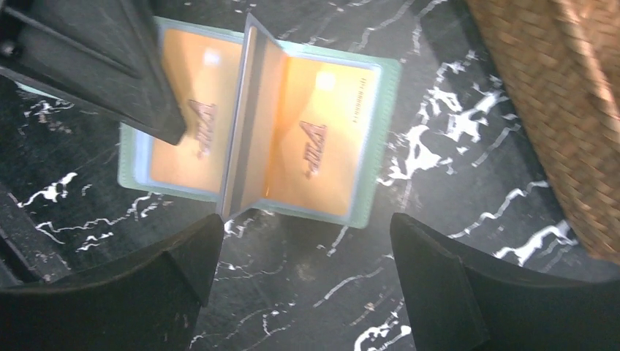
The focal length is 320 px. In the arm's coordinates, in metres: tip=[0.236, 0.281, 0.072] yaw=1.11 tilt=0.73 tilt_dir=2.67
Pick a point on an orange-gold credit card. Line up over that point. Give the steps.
Orange-gold credit card: pixel (201, 58)
Where the gripper would land: (296, 195)
Gap right in the image ≈ -0.052 m
Gap up in the image ≈ 0.080 m
Image right, in the arm's axes = (cos(yaw), sin(yaw)) = (cos(1.11), sin(1.11)) = (0.445, 0.896)
Image up, in the arm's axes = (-sin(yaw), cos(yaw)) = (-0.896, 0.445)
Move = gap right × image right + gap up × image up = -0.052 × (0.445, 0.896) + 0.080 × (-0.896, 0.445) = (-0.095, -0.011) m
New position = tip + move = (0.236, 0.281) + (-0.095, -0.011) = (0.141, 0.270) m
Distance to move = √((-0.095)² + (-0.011)²) = 0.096 m
Lined up to begin with (within 0.02 m)? 0.096 ≥ 0.02, so no
